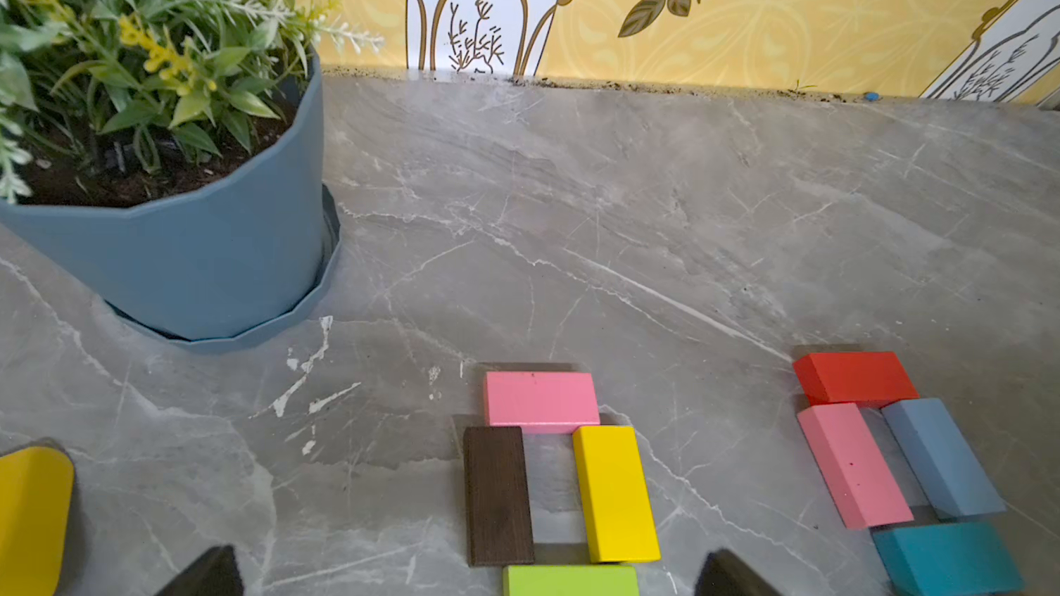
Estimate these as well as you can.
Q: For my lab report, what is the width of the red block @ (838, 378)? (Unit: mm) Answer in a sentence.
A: I'd estimate 31 mm.
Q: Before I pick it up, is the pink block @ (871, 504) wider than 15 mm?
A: Yep
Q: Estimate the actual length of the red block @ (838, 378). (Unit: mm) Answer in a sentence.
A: I'd guess 65 mm.
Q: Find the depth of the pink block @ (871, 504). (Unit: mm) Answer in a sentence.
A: That's 250 mm.
